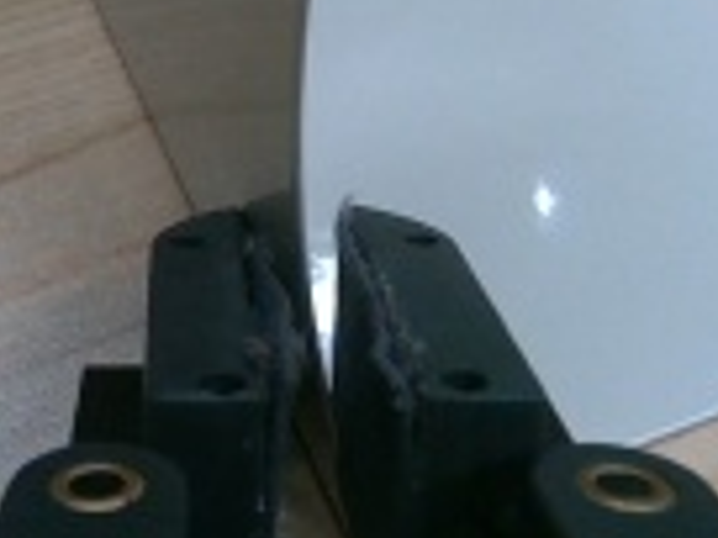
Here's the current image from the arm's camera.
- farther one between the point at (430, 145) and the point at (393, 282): point at (430, 145)
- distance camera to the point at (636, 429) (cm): 10.8
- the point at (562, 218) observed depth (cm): 12.1
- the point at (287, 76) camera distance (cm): 8.6
